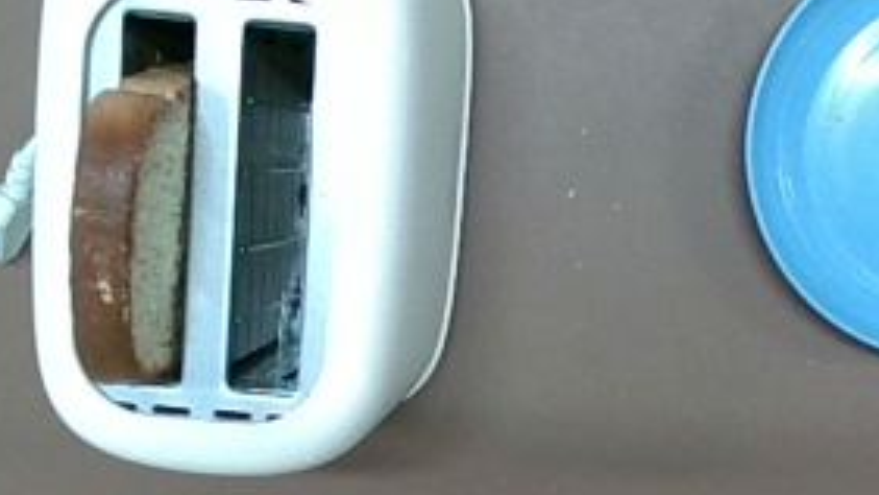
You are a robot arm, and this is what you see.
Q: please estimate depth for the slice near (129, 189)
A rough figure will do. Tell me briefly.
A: 374 mm or so.
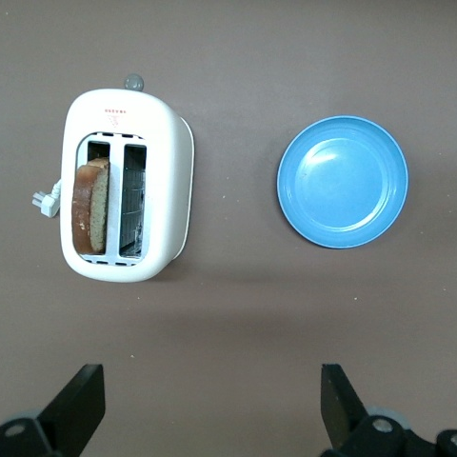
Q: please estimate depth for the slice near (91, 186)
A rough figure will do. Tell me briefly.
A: 376 mm or so.
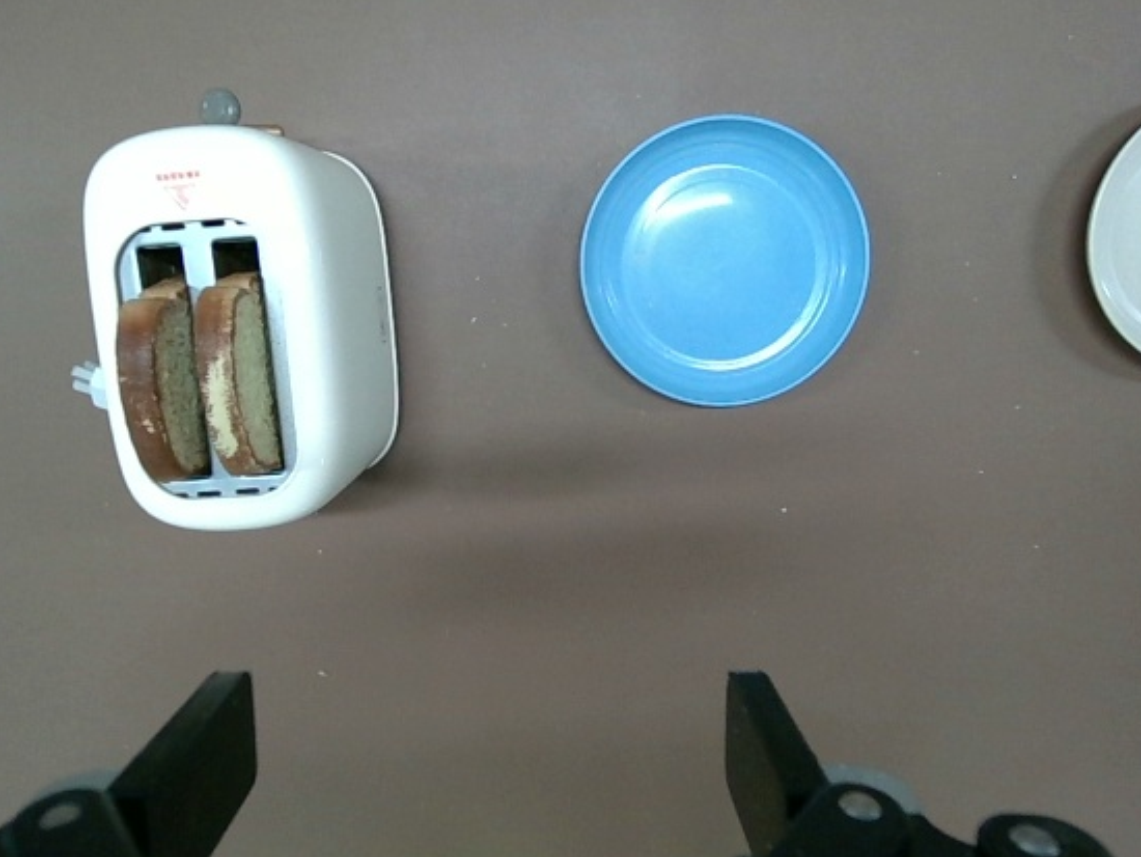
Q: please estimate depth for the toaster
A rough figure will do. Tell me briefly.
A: 414 mm or so.
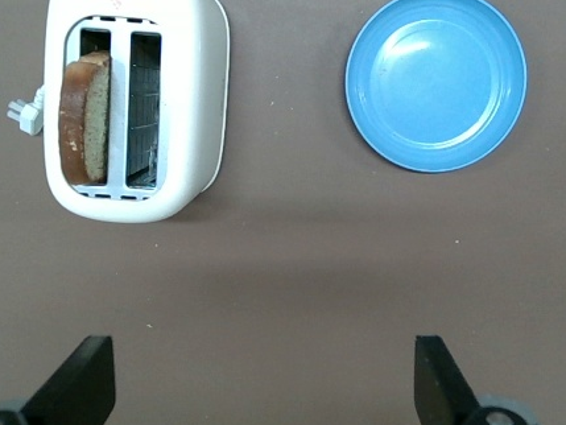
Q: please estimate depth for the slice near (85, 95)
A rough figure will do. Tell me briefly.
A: 376 mm or so.
